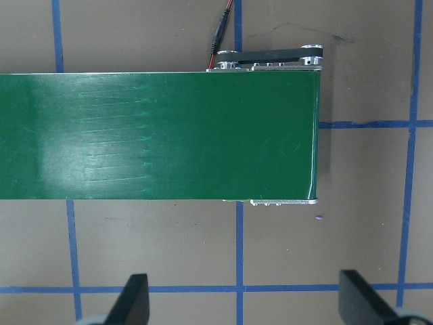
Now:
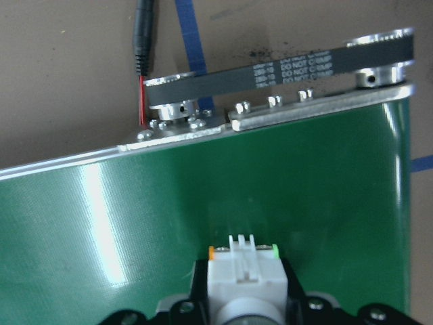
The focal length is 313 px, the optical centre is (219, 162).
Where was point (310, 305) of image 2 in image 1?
on the gripper
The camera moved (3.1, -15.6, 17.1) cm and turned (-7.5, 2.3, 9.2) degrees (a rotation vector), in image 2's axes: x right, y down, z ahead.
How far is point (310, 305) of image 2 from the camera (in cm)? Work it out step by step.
Match in image 1: it moves with the camera, so can't triangulate
Estimated depth ≈ 11.3 cm
